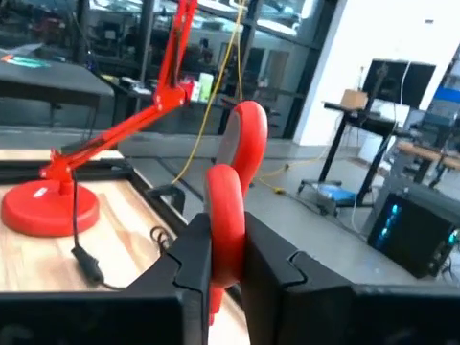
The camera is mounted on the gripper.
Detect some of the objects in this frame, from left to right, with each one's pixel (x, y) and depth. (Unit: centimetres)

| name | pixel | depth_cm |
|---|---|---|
| black monitor | [115, 27] | 326.3 |
| black monitor | [256, 56] | 480.0 |
| cardboard box | [351, 99] | 297.9 |
| black table | [371, 122] | 276.4 |
| black monitor | [384, 79] | 271.5 |

